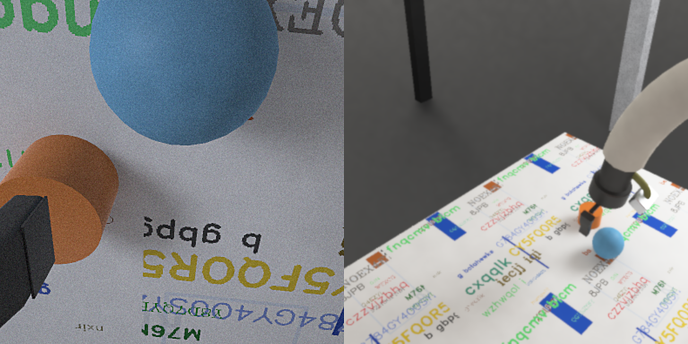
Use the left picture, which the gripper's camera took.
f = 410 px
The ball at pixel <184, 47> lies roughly 0.053 m from the fingertips.
